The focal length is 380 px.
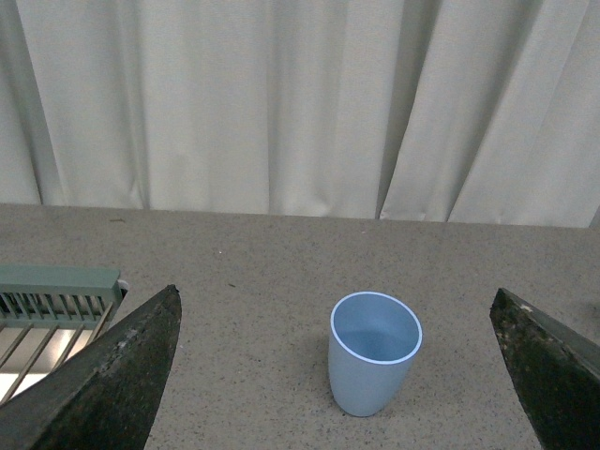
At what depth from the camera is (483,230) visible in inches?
25.94

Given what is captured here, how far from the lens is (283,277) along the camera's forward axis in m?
0.525

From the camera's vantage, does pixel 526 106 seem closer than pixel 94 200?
Yes

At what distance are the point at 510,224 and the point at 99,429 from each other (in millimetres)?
745

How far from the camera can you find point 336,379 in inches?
13.37

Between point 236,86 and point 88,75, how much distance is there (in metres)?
0.220

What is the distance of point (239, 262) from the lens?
548 mm

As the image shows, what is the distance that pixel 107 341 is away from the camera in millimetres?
75

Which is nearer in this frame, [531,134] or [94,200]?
[531,134]

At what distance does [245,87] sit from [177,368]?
15.17 inches

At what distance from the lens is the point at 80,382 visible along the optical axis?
0.212ft

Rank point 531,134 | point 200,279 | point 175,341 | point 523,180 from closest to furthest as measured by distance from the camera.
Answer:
1. point 175,341
2. point 200,279
3. point 531,134
4. point 523,180

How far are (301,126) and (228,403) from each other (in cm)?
40.0

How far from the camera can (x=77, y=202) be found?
65.5 centimetres

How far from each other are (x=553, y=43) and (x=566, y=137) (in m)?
0.158

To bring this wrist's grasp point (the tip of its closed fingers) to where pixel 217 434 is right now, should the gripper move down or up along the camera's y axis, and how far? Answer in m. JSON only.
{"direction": "down", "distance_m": 0.165}

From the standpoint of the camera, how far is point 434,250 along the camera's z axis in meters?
0.599

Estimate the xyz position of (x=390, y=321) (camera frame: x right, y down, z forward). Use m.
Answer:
(0.087, 0.086, 0.358)

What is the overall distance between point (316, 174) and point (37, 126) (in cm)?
45.9

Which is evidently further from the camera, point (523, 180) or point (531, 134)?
point (523, 180)

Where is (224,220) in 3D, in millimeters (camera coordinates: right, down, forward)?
(-128, -17, 637)

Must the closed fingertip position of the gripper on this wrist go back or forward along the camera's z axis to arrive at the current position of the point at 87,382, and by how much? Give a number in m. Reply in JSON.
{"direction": "back", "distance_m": 0.037}

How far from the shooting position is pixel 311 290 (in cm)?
50.5

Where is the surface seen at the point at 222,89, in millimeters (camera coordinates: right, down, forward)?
(-112, -206, 543)

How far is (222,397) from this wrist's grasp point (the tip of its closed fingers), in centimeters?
31.6

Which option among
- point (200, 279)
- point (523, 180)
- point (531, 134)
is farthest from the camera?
point (523, 180)

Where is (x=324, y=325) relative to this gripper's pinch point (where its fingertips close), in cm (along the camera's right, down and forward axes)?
(2.2, 9.4, 35.3)
